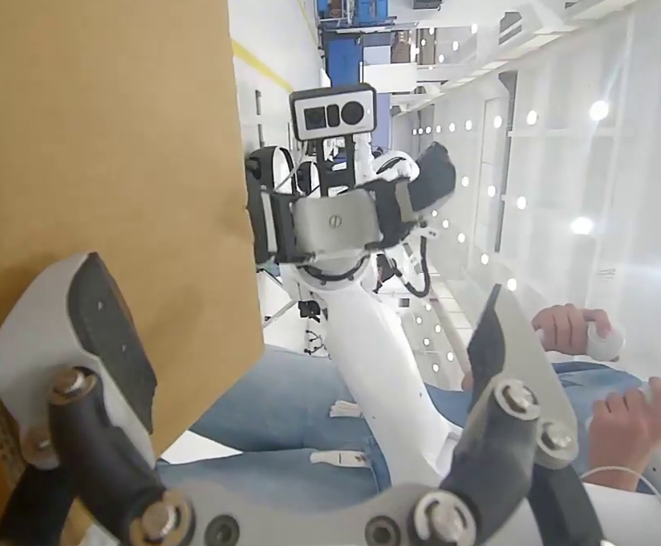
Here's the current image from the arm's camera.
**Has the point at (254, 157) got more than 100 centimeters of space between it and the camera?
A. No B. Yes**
B

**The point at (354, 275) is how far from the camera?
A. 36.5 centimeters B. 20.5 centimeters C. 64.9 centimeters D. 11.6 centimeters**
A

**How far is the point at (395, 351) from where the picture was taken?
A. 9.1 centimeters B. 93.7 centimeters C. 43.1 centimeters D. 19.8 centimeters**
C

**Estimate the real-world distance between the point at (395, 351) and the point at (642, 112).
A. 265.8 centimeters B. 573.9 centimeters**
B

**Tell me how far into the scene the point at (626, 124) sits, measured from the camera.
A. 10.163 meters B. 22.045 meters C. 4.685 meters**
C

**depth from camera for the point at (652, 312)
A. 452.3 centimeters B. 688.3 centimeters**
A

